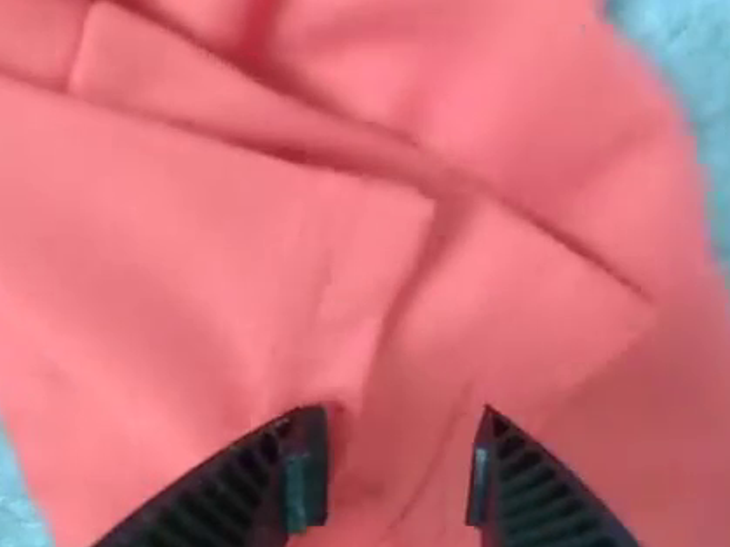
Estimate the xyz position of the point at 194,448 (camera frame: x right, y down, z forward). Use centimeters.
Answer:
(-3.0, 3.1, 13.8)

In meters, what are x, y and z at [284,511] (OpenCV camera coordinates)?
(-0.012, 0.035, 0.116)

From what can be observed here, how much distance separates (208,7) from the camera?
0.12 metres

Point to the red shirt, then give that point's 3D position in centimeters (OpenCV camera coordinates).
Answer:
(241,218), at (-2.0, -0.9, 12.9)

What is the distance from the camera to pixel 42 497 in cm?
15.1

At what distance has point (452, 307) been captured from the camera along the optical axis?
5.18 inches

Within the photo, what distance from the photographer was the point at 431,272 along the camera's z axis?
13.0 cm

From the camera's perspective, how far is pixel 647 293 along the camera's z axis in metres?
0.13

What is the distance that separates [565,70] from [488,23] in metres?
0.01

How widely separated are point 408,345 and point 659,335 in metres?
0.04

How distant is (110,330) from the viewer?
0.437ft

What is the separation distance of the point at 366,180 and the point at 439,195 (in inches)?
0.50

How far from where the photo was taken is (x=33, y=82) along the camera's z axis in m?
0.12

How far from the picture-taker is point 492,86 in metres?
0.13

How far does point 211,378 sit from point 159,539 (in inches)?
1.69

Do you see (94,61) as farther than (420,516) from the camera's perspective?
No
